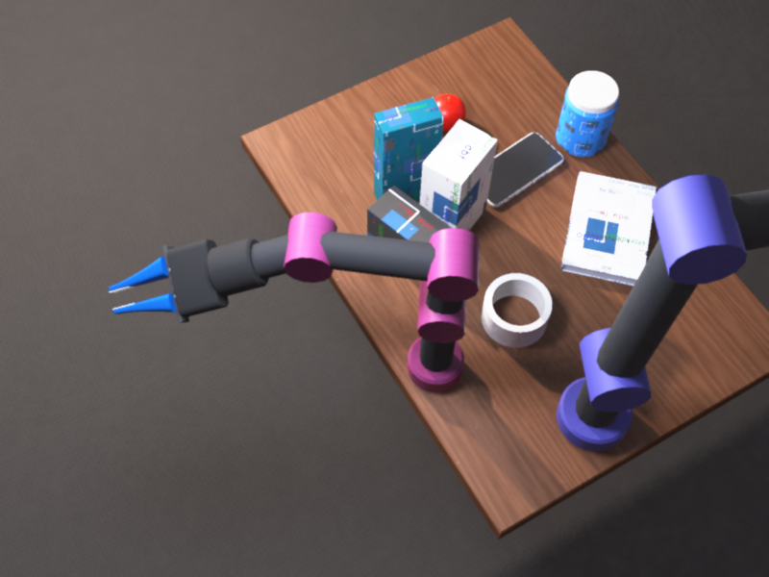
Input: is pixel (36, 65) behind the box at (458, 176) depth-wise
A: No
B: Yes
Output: B
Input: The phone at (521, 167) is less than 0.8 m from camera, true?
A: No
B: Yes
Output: A
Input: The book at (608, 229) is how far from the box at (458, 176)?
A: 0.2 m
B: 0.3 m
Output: B
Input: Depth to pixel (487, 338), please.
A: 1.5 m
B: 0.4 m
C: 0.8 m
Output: A
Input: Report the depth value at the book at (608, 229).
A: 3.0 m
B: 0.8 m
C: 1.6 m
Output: C
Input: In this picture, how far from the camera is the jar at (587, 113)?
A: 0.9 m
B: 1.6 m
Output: B
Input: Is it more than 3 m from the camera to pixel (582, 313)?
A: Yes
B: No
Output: B
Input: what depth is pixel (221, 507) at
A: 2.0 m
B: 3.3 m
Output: A
